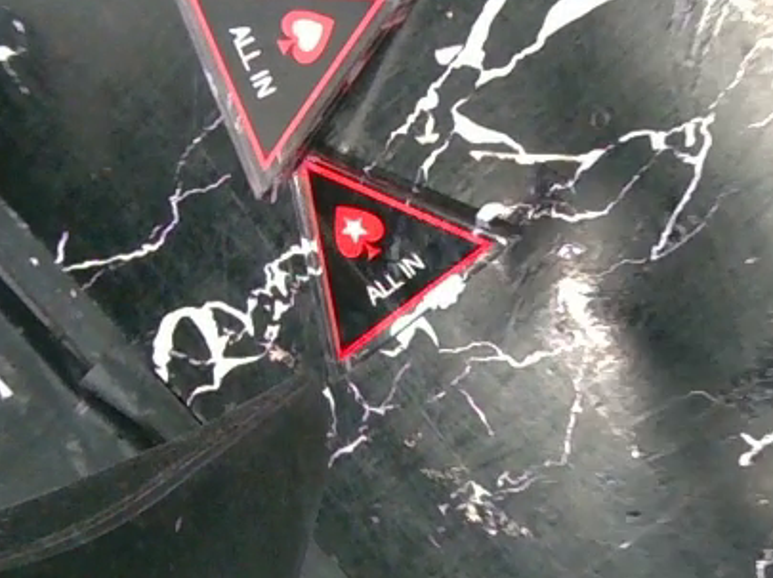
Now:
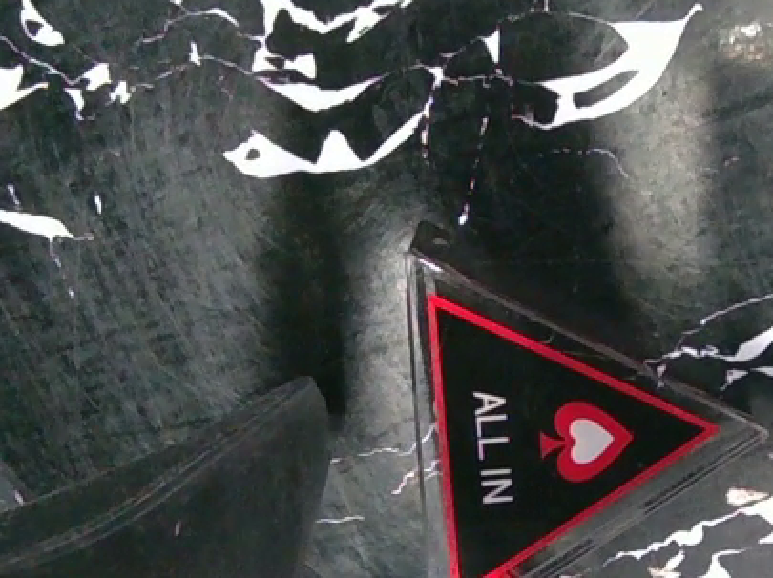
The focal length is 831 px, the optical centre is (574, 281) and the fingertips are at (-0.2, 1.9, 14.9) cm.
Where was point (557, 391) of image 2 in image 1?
[278, 10]
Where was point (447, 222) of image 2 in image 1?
out of view
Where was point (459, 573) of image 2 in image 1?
[260, 149]
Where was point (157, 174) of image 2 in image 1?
out of view
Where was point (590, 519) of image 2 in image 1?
[329, 85]
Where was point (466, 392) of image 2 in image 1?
[225, 31]
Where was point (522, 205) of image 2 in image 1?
out of view
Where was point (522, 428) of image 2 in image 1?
[266, 42]
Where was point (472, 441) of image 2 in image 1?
[239, 61]
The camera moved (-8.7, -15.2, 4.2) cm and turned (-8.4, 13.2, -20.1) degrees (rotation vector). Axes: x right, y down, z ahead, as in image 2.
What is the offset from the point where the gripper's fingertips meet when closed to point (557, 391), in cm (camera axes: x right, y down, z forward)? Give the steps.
Same point in image 1: (278, 10)
Lens distortion: small
With the camera's turn undone = (278, 10) rotated by (8.4, -13.2, 20.1) degrees = (172, -311)
Disparity in y = -311 - 391 = -702 px
Pixels from centre = -311 - 281 = -592 px
Depth = (focal length * move down - pixels from centre * move ahead) / disparity = (831 * (-15.2) - (-592) * 4.2) / (-702) = (-12631.2 - (-2486.4)) / (-702) = -10144.8 / (-702) = 14.5 cm
Right of the camera = (x - centre x) * depth / focal length = (557 - 574) * 14.5 / 831 = -0.3 cm
Down from the camera = (y - centre y) * depth / focal length = (391 - 281) * 14.5 / 831 = 1.9 cm
Offset = (right, down, depth) - fingertips = (-0.3, 1.9, 14.5) - (-0.2, 1.9, 14.9) = (-0.1, 0.0, -0.4) cm
Is that point where the fingertips would close? yes
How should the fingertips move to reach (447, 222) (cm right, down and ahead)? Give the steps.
Same point in image 1: out of view, so can't triangulate
Estimated depth ~ 14.2 cm
Right of the camera = (x - centre x) * depth / focal length = (447 - 574) * 14.2 / 831 = -2.2 cm
Down from the camera = (y - centre y) * depth / focal length = (222 - 281) * 14.2 / 831 = -1.0 cm
Offset = (right, down, depth) - fingertips = (-2.2, -1.0, 14.2) - (-0.2, 1.9, 14.9) = (-2.0, -2.9, -0.7) cm
Is that point where the fingertips would close? no
